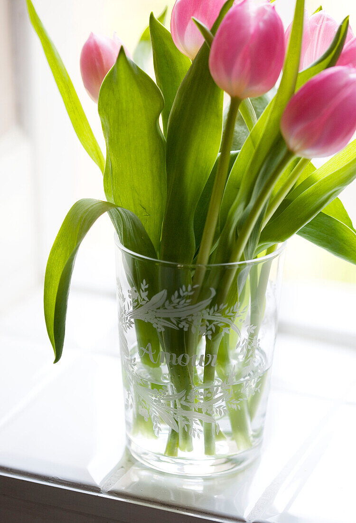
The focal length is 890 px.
Q: Work out how long the vase rim is. Answer in inches. Roughly is fine. Tell me briefly.
A: 3in.
Q: What is the longest dimension of the clear glass vase at <195, 360> in inches? Roughly is fine. Tell me briefly.
A: Somewhere around 5in.
Q: Depth reading at the green stem at <216, 195> in inches? Roughly is fine. Tell me briefly.
A: Its depth is about 18in.
